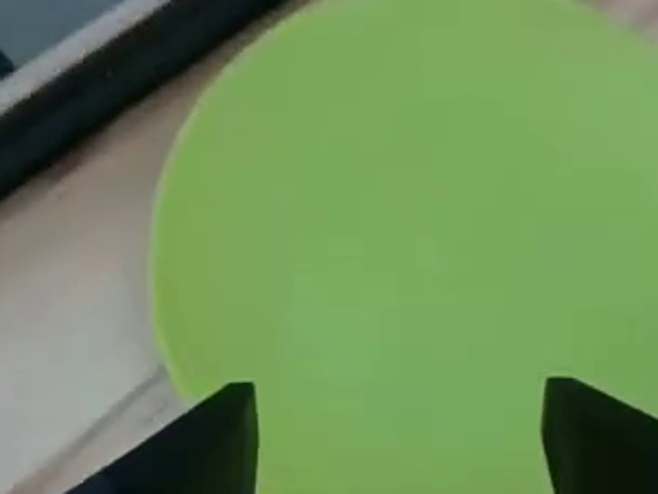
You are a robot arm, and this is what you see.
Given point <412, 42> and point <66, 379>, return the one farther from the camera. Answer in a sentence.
Point <412, 42> is more distant.
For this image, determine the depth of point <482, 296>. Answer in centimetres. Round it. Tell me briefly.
About 28 cm from the camera.
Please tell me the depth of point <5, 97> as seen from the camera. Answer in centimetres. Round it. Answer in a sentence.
That's 29 cm.
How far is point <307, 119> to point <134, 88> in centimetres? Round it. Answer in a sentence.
My estimate is 7 cm.
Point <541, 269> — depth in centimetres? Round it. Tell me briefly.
Depth: 29 cm.
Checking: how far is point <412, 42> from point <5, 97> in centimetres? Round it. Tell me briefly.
About 17 cm apart.
